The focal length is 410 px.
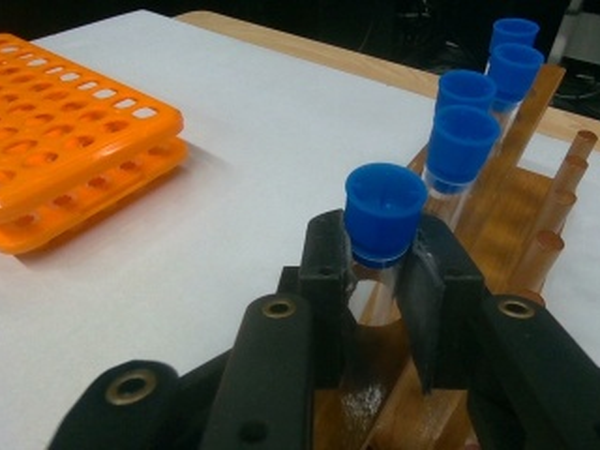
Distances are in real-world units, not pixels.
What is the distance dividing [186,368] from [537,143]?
0.300 meters

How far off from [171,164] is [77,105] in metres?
0.075

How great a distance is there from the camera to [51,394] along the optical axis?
186 millimetres

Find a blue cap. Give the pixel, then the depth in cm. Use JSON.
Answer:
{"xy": [385, 214], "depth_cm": 6.7}

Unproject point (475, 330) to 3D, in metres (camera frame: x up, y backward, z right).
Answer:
(-0.018, -0.068, 0.030)

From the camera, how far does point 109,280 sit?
232 millimetres

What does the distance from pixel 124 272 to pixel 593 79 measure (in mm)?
2161

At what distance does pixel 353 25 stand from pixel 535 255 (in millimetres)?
1494

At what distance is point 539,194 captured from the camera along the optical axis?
0.243 metres

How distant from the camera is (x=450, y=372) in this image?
75mm

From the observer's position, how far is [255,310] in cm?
6.9

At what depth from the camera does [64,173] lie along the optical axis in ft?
0.743

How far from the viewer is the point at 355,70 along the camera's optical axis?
0.470m

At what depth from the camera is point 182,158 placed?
0.288m

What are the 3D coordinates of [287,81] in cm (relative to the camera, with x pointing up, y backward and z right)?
(14.3, -40.7, -1.1)

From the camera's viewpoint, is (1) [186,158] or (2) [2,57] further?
(2) [2,57]

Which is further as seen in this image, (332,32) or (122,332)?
(332,32)

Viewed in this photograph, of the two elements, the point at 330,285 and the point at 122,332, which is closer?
the point at 330,285
